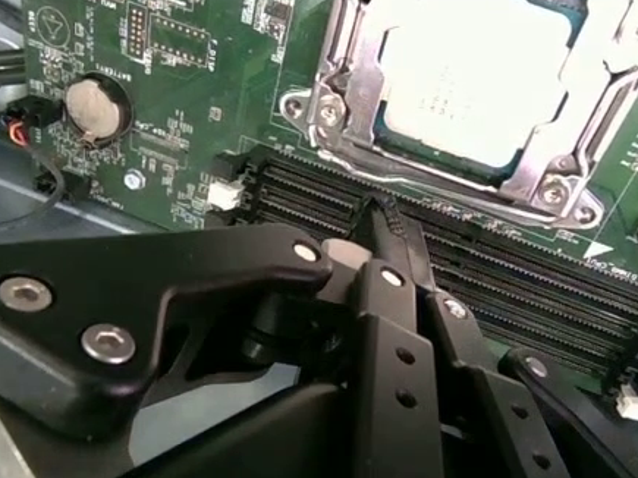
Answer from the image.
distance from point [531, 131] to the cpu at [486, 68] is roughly 0.022 m
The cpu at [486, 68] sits 0.155 m from the camera.
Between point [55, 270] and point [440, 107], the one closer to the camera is point [55, 270].
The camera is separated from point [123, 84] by 0.201 m.
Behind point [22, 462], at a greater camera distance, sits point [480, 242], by 0.120 m.
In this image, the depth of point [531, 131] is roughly 0.160 m.
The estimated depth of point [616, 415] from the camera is 0.198 m.
